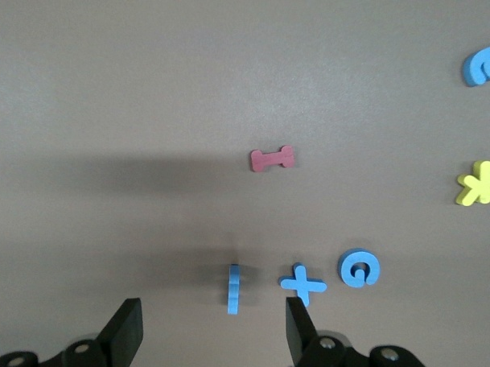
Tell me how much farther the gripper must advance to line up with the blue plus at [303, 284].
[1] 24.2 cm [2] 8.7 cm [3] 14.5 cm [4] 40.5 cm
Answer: 2
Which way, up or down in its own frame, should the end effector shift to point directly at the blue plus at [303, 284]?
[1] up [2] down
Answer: 2
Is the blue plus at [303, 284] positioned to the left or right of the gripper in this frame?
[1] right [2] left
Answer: 1
